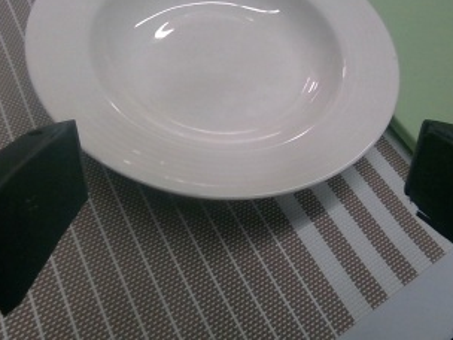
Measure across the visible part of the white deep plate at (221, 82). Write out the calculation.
Physical size ≈ 19.5 cm
Edges: (36, 90), (397, 90)
Size in pixels = 397 - 36 = 361 px
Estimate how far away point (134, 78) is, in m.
0.198
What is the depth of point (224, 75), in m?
0.208
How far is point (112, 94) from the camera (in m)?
0.174
